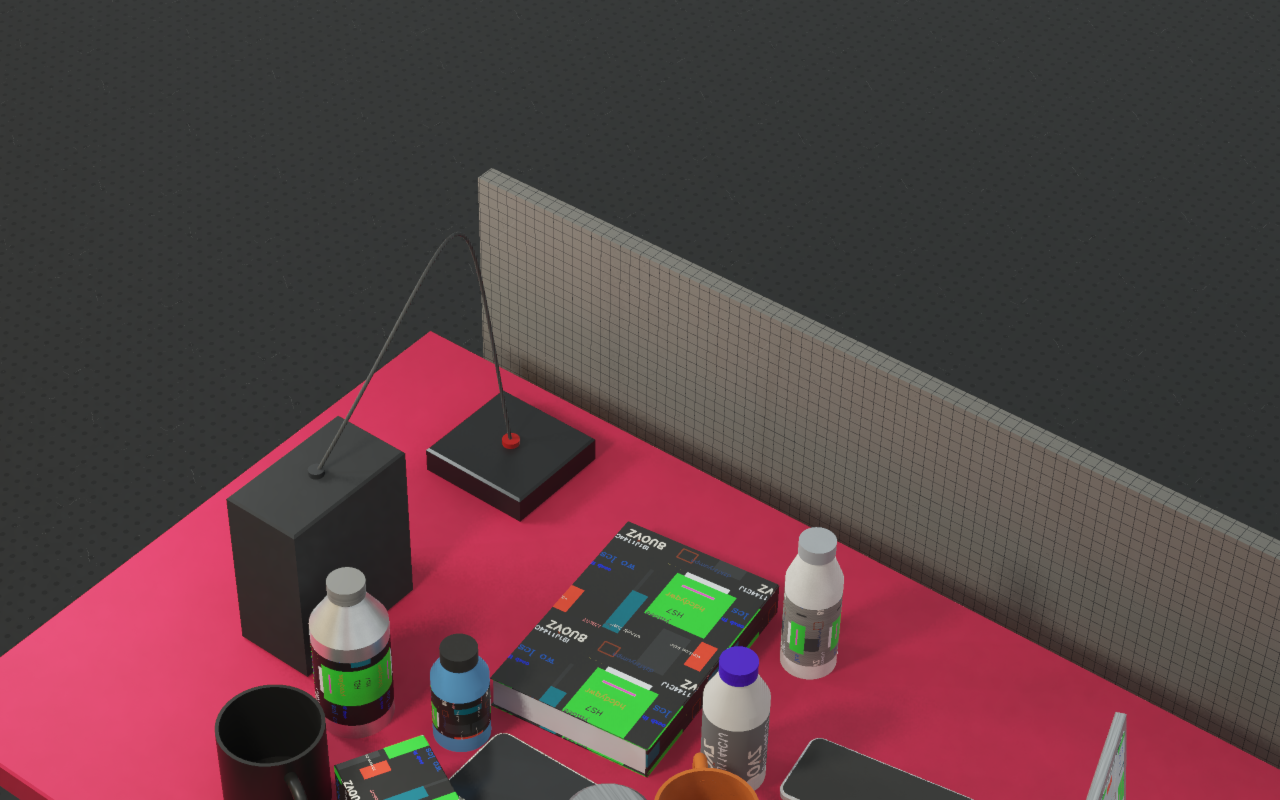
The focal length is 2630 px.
Range to the book at pixel x=633, y=647?
A) 2.12 m
B) 1.09 m
C) 8.07 m
D) 4.14 m
-> A
What depth does the camera see the bottle at pixel x=812, y=607 at?
A) 1.42 m
B) 2.09 m
-> B
Depth to the spot at x=610, y=17, please.
A) 8.02 m
B) 15.24 m
C) 4.22 m
D) 2.22 m
-> C
Estimate the distance from the camera to the spot at x=894, y=676.
A) 2.14 m
B) 4.19 m
-> A
